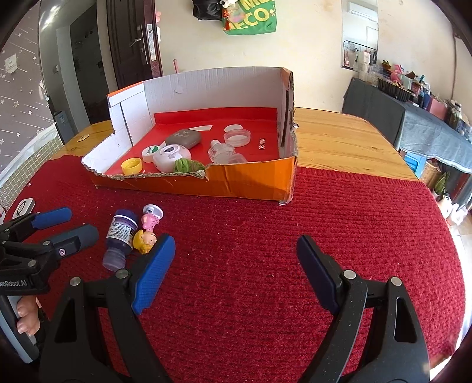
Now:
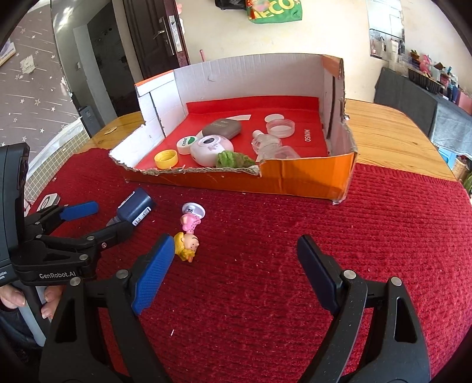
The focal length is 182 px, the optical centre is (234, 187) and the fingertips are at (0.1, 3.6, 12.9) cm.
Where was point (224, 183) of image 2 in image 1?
[177, 187]
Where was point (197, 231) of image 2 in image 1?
[156, 230]
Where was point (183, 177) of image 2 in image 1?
[144, 182]
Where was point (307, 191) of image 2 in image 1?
[253, 193]
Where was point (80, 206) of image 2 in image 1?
[55, 211]
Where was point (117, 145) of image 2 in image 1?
[89, 152]
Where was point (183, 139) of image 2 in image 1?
[148, 148]
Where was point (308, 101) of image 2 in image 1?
[267, 111]
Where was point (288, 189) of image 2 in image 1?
[236, 191]
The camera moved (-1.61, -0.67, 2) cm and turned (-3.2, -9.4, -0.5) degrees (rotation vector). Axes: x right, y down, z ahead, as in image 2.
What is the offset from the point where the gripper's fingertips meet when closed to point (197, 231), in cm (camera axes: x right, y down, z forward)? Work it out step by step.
Match in image 1: (156, 230)
Lens distortion: too large to triangulate
Depth by eye ≈ 15.4 cm
Right of the camera ≈ -3.3 cm
Down from the camera ≈ 3.8 cm
From the fingertips = (right, down, depth) − fingertips = (-3.3, 3.8, 15.4) − (0.1, 3.6, 12.9) = (-3.4, 0.2, 2.5) cm
Between the fingers? no
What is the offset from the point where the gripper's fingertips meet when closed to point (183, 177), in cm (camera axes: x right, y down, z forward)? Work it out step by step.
Match in image 1: (144, 182)
Lens distortion: small
Corrected for the turn = (144, 182) rotated by (3.2, 9.4, 0.5) degrees = (179, 172)
Disparity in y = 172 − 177 = -5 px, too small to triangulate
Depth by eye ≈ 17.5 cm
Right of the camera = (x − centre x) × depth ÷ focal length = (183 − 234) × 17.5 ÷ 182 = -4.9 cm
Down from the camera = (y − centre y) × depth ÷ focal length = (177 − 187) × 17.5 ÷ 182 = -1.0 cm
From the fingertips = (right, down, depth) − fingertips = (-4.9, -1.0, 17.5) − (0.1, 3.6, 12.9) = (-5.0, -4.6, 4.6) cm
Between the fingers? no
